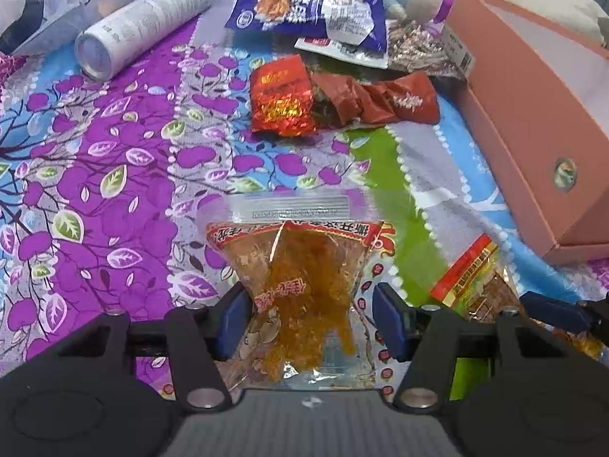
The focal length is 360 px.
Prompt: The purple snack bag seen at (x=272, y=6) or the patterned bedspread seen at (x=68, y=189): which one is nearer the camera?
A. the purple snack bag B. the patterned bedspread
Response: B. the patterned bedspread

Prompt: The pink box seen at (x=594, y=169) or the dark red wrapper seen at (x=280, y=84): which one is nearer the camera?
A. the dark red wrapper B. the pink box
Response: B. the pink box

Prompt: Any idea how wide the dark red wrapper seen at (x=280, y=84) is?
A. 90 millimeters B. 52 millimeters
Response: B. 52 millimeters

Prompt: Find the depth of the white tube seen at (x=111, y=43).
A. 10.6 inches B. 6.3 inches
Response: A. 10.6 inches

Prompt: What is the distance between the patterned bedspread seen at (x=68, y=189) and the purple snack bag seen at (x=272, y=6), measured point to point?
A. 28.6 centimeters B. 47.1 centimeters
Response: A. 28.6 centimeters

